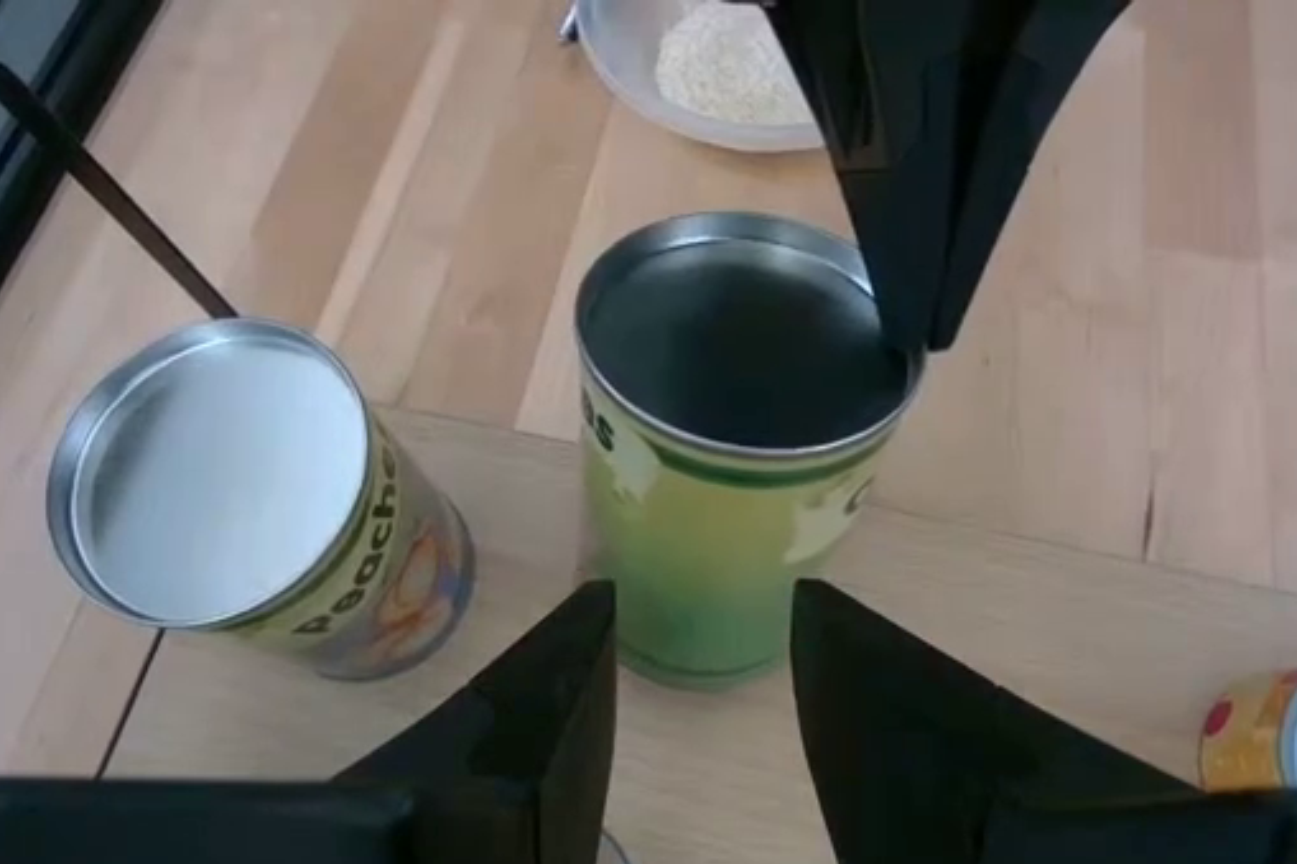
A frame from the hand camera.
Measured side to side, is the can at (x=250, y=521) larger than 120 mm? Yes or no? no
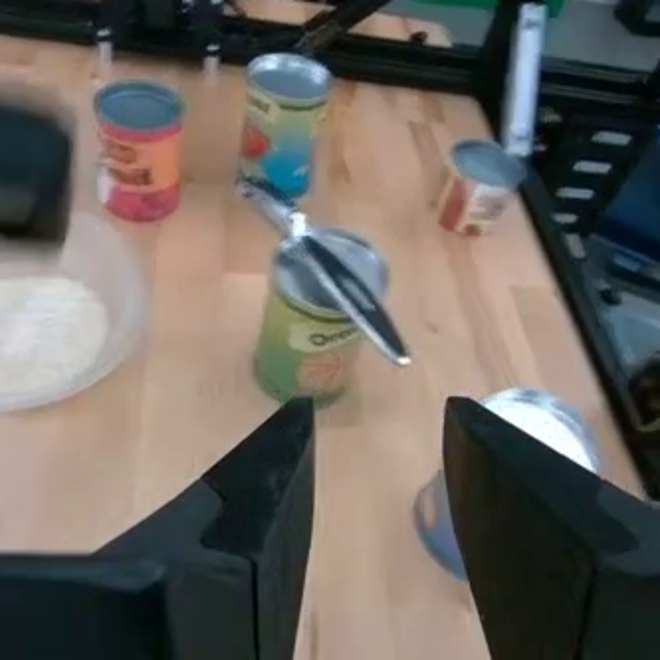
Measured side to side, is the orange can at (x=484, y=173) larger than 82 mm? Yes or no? no
